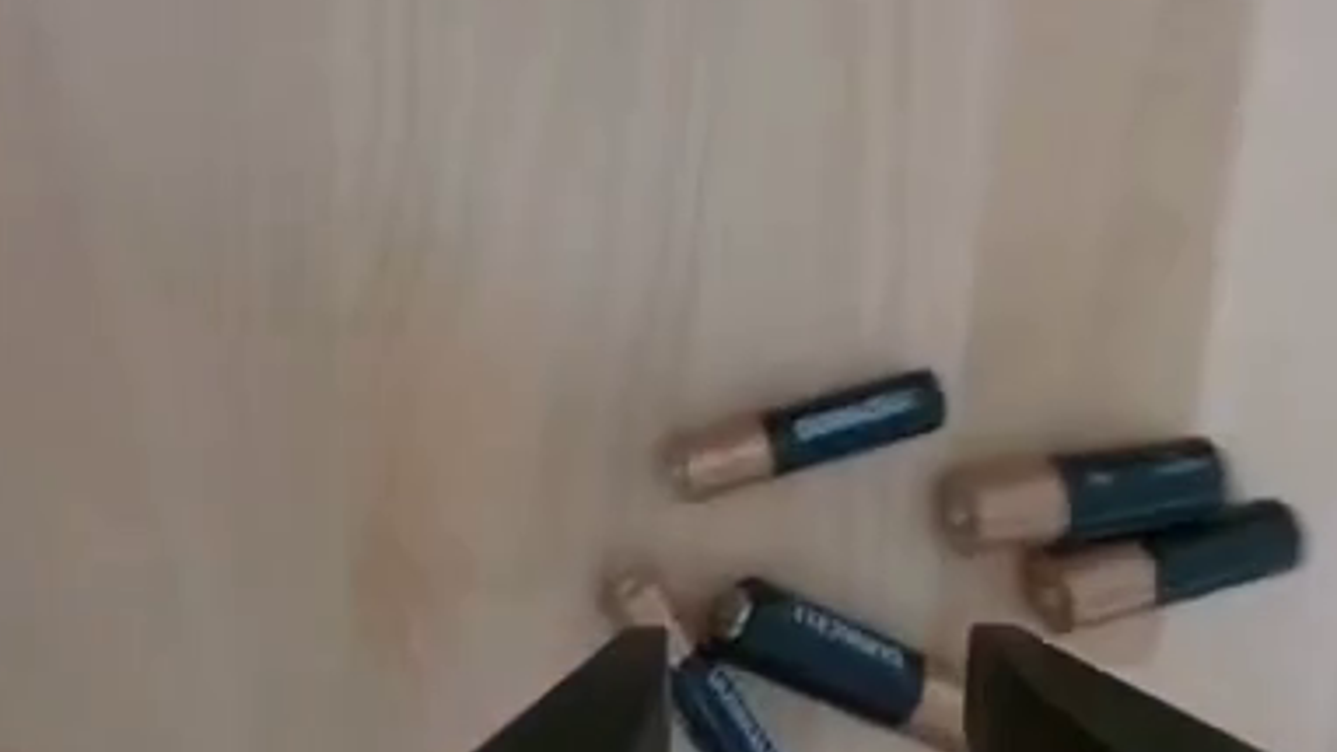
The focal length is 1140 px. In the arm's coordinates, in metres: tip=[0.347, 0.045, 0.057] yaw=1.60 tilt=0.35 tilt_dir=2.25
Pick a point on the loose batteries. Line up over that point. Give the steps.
Loose batteries: at (806, 431)
Where the gripper would land: (666, 535)
Gap right in the image ≈ 0.017 m
Gap up in the image ≈ 0.016 m
Image right, in the arm's axes = (cos(yaw), sin(yaw)) = (cos(1.60), sin(1.60)) = (-0.029, 1.000)
Image up, in the arm's axes = (-sin(yaw), cos(yaw)) = (-1.000, -0.029)
Move = gap right × image right + gap up × image up = 0.017 × (-0.029, 1.000) + 0.016 × (-1.000, -0.029) = (-0.016, 0.017) m
Goal = tip + move = (0.347, 0.045) + (-0.016, 0.017) = (0.331, 0.062) m
Distance to move = √((-0.016)² + 0.017²) = 0.023 m
Lined up before the move (within 0.02 m)? 0.023 ≥ 0.02, so no
